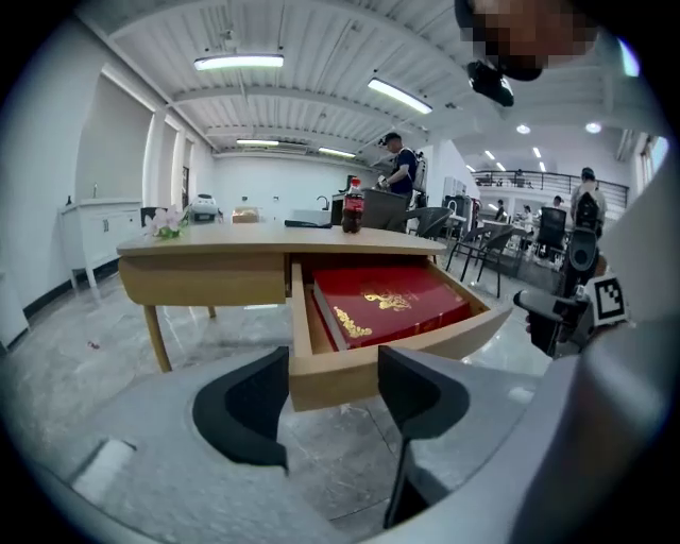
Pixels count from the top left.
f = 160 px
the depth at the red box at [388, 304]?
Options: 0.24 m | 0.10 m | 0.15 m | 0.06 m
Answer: 0.24 m
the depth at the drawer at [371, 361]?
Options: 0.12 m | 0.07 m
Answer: 0.12 m
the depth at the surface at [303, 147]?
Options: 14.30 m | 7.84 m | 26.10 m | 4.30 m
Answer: 4.30 m
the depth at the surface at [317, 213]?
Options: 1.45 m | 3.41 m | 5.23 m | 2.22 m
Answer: 2.22 m
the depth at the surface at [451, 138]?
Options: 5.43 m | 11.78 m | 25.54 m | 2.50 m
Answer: 2.50 m
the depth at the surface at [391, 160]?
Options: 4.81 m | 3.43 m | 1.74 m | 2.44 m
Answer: 4.81 m
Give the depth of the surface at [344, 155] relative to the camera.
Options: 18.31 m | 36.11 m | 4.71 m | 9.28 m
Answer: 4.71 m
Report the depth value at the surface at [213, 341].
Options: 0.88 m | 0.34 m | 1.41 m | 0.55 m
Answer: 0.55 m
